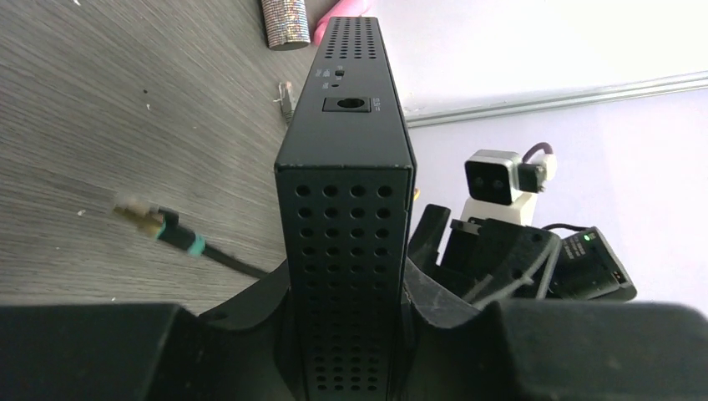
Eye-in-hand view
- depth difference (the point at (414,255) farther than the point at (358,80)): 19.7 cm
- the point at (241,121) to the point at (370,164) dist: 25.5 cm
- the point at (370,164) vs the point at (208,169) farther: the point at (208,169)
